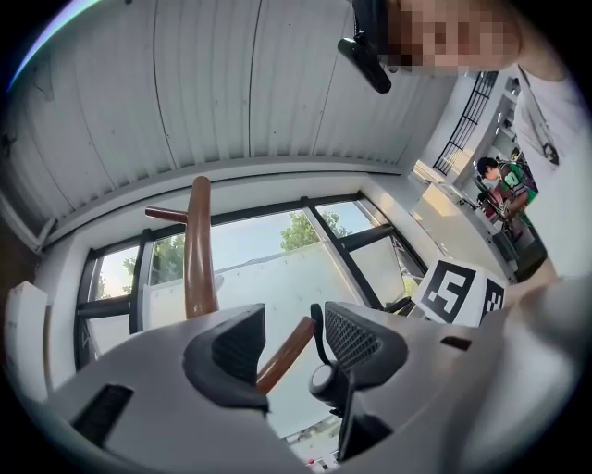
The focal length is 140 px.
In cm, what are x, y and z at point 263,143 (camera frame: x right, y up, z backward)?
(-31.7, 89.4, -116.4)

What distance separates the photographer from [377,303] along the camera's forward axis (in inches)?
36.40

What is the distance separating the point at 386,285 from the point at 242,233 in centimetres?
153.3

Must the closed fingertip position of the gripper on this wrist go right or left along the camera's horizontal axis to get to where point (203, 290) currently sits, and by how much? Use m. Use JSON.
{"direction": "left", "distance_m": 0.104}

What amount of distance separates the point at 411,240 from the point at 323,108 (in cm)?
167.3

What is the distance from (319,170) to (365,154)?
0.91 meters

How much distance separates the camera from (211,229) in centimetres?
121.4

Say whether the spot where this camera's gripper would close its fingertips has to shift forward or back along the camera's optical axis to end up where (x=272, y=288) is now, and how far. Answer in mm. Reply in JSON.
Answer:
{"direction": "forward", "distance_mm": 874}

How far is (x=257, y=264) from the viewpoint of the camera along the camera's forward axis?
42.59 inches

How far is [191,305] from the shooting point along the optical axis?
0.11 meters

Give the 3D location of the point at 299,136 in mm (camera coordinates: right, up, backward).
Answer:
(29, 1011, -1229)

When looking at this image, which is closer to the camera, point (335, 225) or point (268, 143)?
point (268, 143)

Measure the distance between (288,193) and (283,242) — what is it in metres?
0.52

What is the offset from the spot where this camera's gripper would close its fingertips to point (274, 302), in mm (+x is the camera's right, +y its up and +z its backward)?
(-164, -413, -814)

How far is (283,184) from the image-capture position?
4.225 feet

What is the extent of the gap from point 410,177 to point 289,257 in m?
2.93

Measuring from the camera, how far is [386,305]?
46.07 inches

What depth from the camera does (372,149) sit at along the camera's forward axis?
5.479 ft

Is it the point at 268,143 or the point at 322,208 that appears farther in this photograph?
the point at 322,208

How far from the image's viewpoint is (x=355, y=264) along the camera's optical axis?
111.6 cm

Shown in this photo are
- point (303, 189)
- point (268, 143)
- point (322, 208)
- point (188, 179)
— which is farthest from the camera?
point (322, 208)

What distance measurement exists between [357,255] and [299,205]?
0.81m

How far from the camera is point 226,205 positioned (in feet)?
3.96

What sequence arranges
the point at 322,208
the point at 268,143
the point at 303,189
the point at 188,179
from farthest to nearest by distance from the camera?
1. the point at 322,208
2. the point at 303,189
3. the point at 268,143
4. the point at 188,179

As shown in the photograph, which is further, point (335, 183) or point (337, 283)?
point (335, 183)

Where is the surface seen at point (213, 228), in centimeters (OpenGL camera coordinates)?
(-80.0, 8.0, -122.4)

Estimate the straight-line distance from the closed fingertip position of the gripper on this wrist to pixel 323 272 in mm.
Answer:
1073
